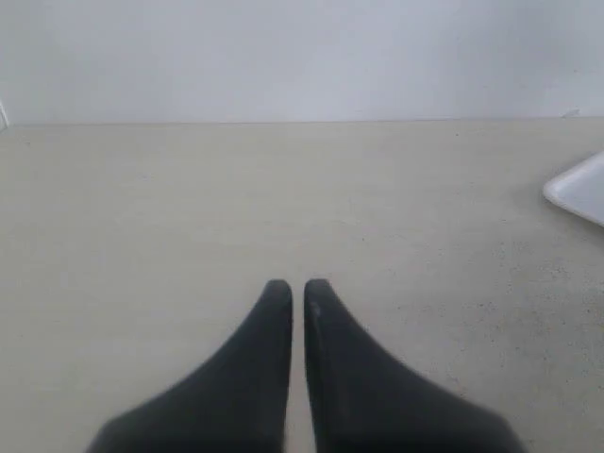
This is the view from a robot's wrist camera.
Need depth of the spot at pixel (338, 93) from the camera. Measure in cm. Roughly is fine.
roughly 64 cm

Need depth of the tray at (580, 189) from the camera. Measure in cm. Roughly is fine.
roughly 49 cm

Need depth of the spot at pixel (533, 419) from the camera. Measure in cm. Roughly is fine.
roughly 27 cm

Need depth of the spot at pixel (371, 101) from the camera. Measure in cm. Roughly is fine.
roughly 64 cm

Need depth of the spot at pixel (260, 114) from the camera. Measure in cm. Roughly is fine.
roughly 66 cm

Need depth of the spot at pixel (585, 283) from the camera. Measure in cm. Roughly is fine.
roughly 37 cm

